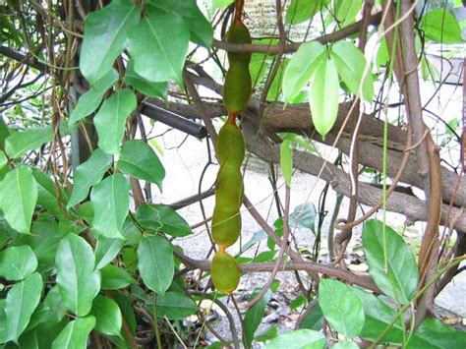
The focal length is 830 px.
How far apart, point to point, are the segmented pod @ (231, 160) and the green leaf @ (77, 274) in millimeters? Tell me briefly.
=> Best guess: 186 millimetres.
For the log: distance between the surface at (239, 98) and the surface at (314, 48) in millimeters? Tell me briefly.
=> It comes to 185 millimetres.
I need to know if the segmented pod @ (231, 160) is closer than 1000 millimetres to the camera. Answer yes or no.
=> Yes.
